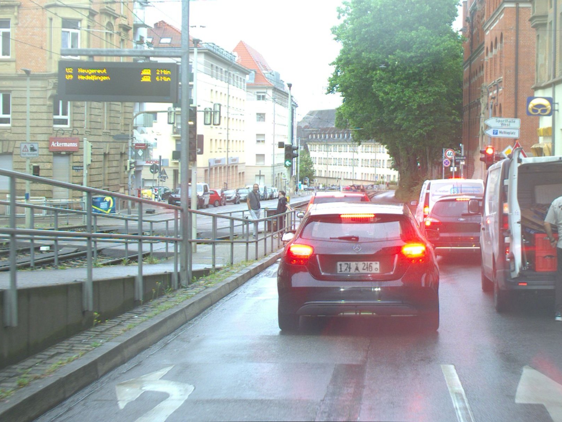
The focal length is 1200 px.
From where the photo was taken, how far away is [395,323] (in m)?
12.6

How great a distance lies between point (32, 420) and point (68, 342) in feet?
9.41

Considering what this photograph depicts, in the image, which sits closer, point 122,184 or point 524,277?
point 524,277

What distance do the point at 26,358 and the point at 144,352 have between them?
2.10 meters

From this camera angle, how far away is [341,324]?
12516 mm

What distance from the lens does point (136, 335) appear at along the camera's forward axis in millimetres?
11983

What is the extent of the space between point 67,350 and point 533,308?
605 cm

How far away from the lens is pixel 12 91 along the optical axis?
2575 inches

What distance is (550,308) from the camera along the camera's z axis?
47.2 ft

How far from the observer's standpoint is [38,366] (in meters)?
9.74

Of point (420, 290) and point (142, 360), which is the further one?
point (420, 290)

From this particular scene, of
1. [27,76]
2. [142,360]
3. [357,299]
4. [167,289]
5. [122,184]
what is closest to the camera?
[142,360]

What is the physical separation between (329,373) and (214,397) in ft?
4.95

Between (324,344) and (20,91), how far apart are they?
55.4 m

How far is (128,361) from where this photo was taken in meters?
10.6

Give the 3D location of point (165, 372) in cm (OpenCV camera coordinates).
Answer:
(-105, 146, 1099)

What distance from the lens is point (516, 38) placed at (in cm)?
6816

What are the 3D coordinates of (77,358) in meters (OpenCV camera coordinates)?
(-1.76, 1.26, 10.42)

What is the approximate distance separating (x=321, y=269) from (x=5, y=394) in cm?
483

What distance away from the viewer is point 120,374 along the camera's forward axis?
10387mm

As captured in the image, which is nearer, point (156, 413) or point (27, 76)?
point (156, 413)

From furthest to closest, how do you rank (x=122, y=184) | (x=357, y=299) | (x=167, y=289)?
(x=122, y=184) > (x=167, y=289) > (x=357, y=299)

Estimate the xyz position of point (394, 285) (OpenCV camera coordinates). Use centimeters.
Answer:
(118, 77, 1250)
